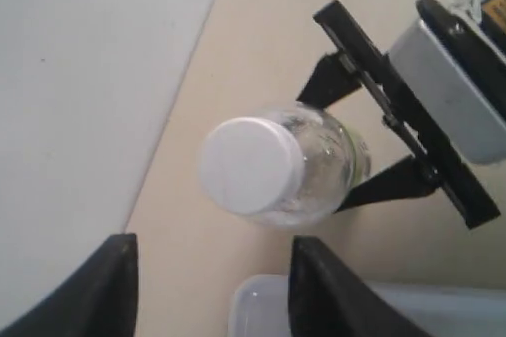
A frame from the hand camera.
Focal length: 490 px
the cap near [250, 166] horizontal offset from tool tip - 1.3 cm to the right
the cap near [250, 166] along-axis offset from the gripper tips - 7.1 cm
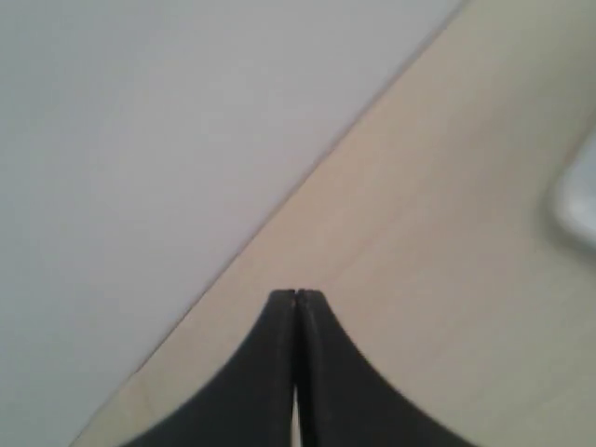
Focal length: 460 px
the tray near [577, 199] horizontal offset from tool tip - 20.8 cm to the right
the tray near [577, 199] along-axis offset from the gripper tips - 22.3 cm
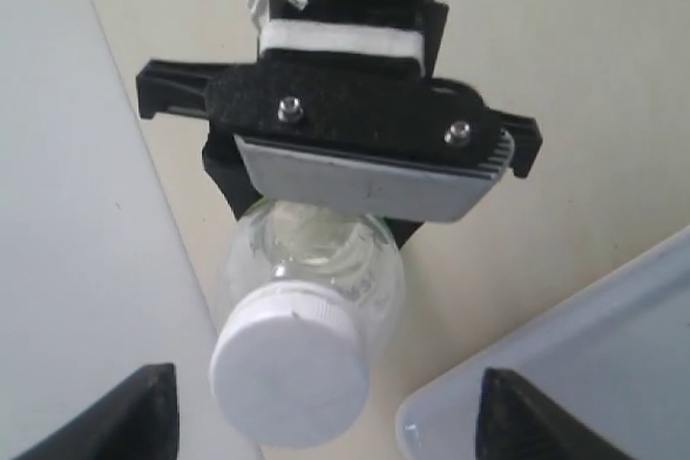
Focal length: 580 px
the tray near [588, 389] horizontal offset from tool tip - 13.3 cm to the right
the tray near [588, 389] along-axis offset from the gripper tips - 15.6 cm
